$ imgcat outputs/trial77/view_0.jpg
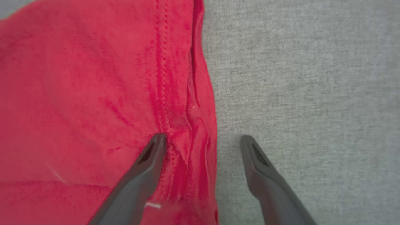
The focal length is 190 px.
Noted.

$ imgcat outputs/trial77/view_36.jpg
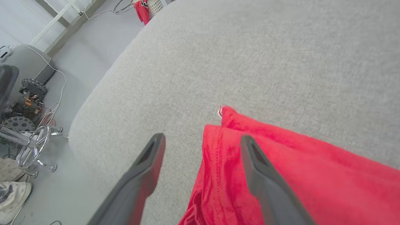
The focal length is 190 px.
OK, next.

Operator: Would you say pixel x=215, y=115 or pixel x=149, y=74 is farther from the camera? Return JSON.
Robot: {"answer": "pixel x=149, y=74"}
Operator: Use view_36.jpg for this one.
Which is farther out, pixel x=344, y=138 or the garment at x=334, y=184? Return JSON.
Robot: {"answer": "pixel x=344, y=138"}
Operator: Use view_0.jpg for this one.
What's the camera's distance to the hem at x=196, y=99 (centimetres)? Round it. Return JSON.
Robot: {"answer_cm": 10}
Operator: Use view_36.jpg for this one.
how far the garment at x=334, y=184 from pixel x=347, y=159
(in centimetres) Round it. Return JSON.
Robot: {"answer_cm": 3}
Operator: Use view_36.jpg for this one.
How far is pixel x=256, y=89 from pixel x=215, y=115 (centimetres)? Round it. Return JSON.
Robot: {"answer_cm": 6}
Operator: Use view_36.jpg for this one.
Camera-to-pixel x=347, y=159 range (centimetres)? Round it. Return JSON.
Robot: {"answer_cm": 15}
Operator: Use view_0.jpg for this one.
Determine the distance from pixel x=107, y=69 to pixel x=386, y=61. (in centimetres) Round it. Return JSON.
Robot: {"answer_cm": 15}
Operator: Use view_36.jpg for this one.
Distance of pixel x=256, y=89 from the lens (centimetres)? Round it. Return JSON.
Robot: {"answer_cm": 23}
